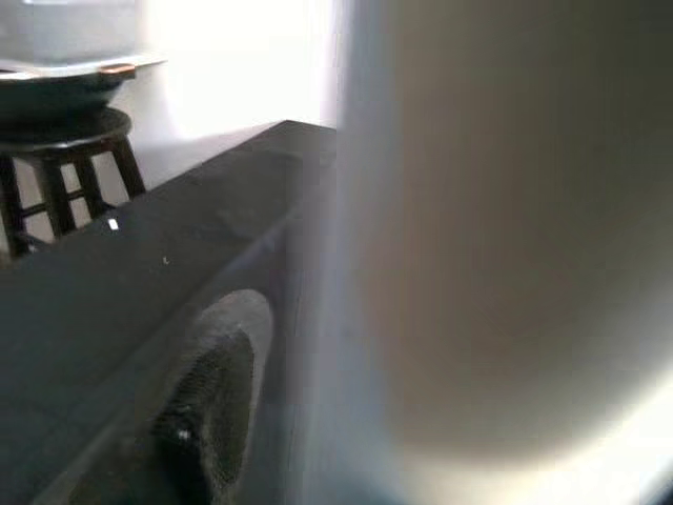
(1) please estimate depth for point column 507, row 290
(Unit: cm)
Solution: 7.6 cm.
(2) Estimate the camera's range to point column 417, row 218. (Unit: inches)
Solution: 2.9 in.
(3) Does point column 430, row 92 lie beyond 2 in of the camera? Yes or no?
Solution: Yes.
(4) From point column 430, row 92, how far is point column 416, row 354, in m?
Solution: 0.047 m.
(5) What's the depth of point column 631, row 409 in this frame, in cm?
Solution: 7.6 cm.
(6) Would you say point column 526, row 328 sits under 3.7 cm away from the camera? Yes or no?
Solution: No.
